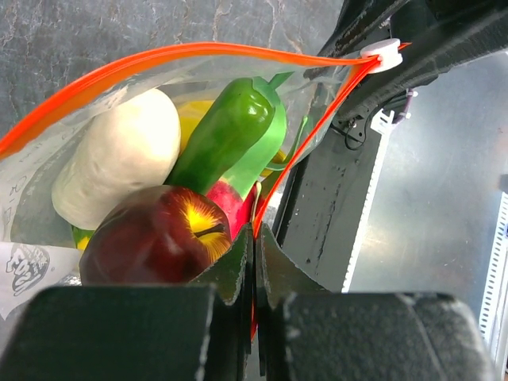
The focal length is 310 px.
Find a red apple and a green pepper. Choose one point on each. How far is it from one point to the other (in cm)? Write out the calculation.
Red apple: pixel (159, 239), depth ≈ 13.7 cm
Green pepper: pixel (231, 135), depth ≈ 16.3 cm
Offset across the image ≈ 5.8 cm
Depth offset = 16.3 - 13.7 = 2.6 cm
Total distance = √(offset across the image² + depth offset²) = √(5.8² + 2.6²) = 6.4 cm
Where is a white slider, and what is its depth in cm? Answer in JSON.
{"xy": [381, 54], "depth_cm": 12.6}
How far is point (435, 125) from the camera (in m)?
0.539
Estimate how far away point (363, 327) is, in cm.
3.1
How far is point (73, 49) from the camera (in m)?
0.298
